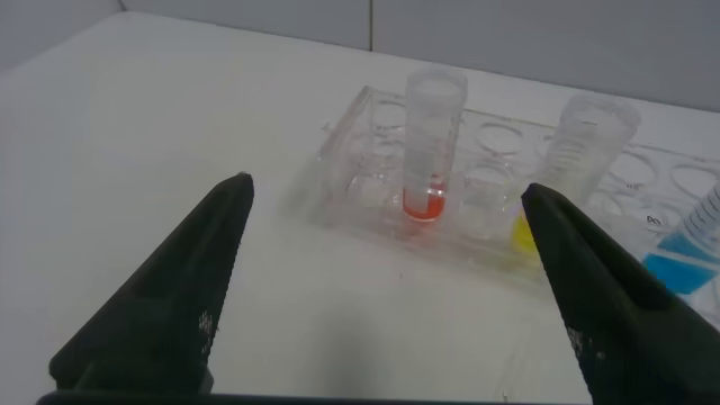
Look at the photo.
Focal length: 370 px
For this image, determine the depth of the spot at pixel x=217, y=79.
approx. 0.421 m
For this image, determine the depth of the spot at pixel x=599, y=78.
approx. 0.367 m
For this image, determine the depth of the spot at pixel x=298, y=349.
approx. 0.220 m
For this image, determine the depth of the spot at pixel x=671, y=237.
approx. 0.195 m
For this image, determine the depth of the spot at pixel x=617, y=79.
approx. 0.362 m
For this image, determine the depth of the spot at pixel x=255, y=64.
approx. 0.440 m
